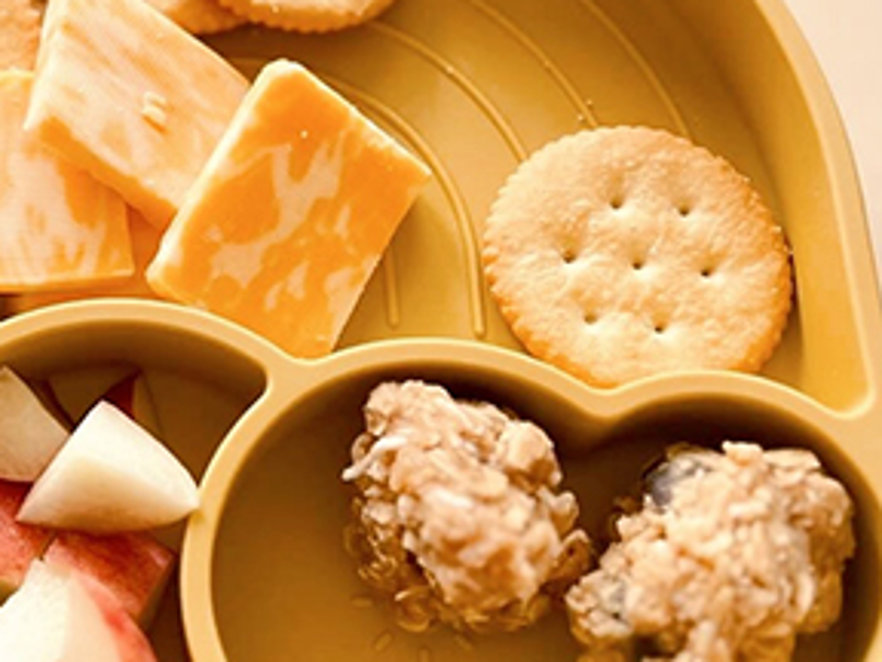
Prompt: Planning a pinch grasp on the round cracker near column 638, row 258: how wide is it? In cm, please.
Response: Roughly 4.9 centimeters

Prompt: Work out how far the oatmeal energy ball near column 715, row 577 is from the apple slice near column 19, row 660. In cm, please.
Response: Roughly 10.2 centimeters

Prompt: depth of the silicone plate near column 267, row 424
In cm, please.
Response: Roughly 45.4 centimeters

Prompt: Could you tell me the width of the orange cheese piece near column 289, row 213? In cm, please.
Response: Roughly 3.0 centimeters

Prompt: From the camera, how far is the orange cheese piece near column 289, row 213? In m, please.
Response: Roughly 0.468 meters

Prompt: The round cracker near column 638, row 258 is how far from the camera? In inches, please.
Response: Roughly 18.7 inches

